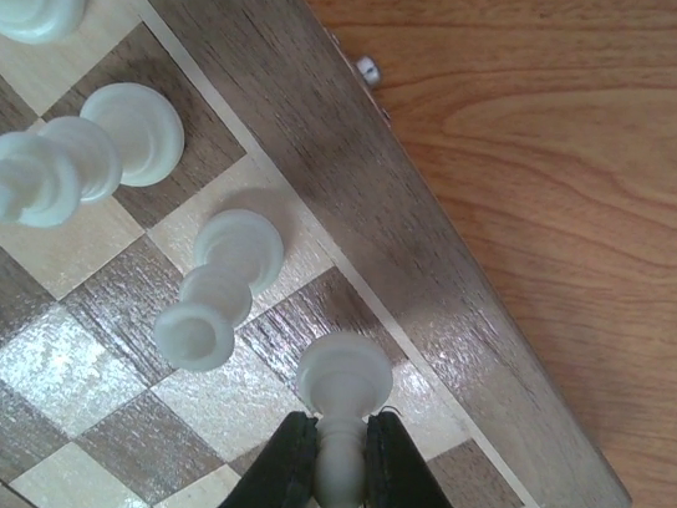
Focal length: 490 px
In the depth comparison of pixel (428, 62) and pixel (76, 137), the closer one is pixel (76, 137).
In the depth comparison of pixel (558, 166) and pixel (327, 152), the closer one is pixel (327, 152).
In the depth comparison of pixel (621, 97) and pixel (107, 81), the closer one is pixel (107, 81).
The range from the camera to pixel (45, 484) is 0.138 m.
